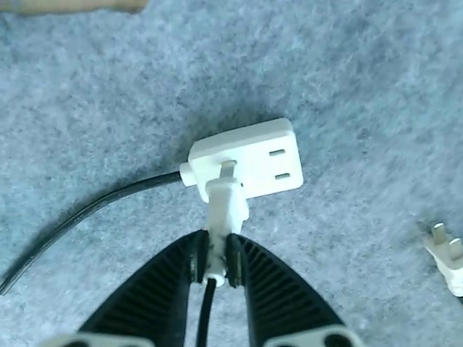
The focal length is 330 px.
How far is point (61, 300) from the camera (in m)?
0.196
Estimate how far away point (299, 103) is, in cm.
13.1
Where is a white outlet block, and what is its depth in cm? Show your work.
Pixel: (262, 148)
Opposite edges: (182, 178), (297, 151)
Size in pixels = √((297 − 182)² + (178 − 151)²) = 118 px
Physical size ≈ 5.2 cm
Distance = focal length × physical size / size in pixels = 330 × 5.2 / 118 = 14.5 cm
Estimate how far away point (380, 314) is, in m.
0.187
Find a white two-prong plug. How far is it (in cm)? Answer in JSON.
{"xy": [447, 252], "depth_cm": 16.1}
